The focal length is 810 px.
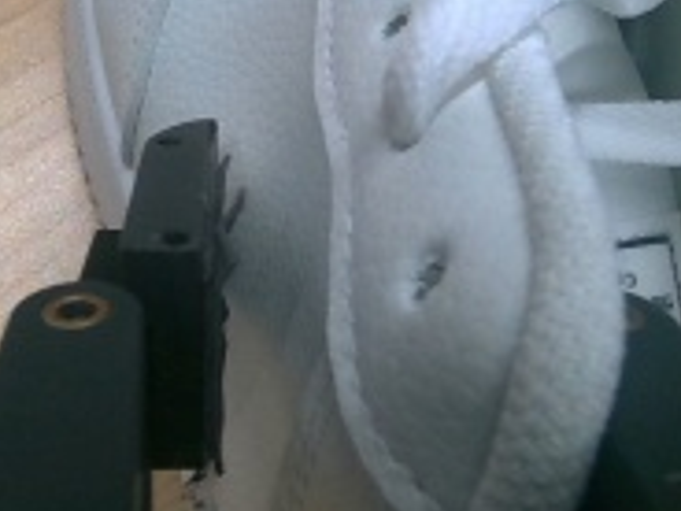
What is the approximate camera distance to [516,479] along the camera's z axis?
6.5 cm

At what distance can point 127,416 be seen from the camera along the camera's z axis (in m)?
0.062

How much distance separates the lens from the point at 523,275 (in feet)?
0.215

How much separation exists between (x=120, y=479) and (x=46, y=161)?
11.0cm

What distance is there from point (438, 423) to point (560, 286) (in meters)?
0.015

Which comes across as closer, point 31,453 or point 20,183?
point 31,453

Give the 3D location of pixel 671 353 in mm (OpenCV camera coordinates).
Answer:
(29, 8, 75)

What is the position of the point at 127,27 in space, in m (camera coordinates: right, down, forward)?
(-0.031, -0.034, 0.114)

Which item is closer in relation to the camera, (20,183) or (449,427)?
(449,427)

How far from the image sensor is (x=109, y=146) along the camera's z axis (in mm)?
126

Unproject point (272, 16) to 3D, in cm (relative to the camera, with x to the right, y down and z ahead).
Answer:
(-0.8, -2.8, 9.2)

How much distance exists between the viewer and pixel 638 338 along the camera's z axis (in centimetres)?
7.6

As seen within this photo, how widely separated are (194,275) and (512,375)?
33mm

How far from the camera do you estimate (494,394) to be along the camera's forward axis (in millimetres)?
66

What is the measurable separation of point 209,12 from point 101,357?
0.051 metres

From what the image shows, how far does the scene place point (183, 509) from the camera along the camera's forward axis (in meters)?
0.144

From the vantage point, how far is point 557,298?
0.064m

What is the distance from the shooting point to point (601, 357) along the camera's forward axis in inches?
2.52
